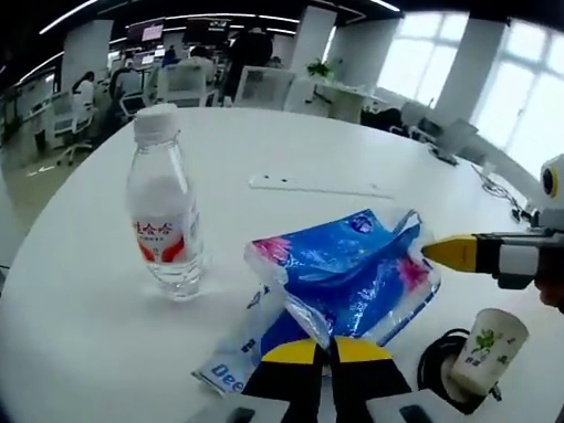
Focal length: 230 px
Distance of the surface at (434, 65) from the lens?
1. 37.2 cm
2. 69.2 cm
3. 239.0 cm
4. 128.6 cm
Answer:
3. 239.0 cm
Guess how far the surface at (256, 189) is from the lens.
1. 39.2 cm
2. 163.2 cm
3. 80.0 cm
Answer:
1. 39.2 cm
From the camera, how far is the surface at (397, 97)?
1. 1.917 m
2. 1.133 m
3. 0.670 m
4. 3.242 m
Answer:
4. 3.242 m
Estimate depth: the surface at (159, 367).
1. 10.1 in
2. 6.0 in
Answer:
2. 6.0 in
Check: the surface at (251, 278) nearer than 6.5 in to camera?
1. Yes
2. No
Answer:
2. No
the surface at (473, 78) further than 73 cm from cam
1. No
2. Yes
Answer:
2. Yes
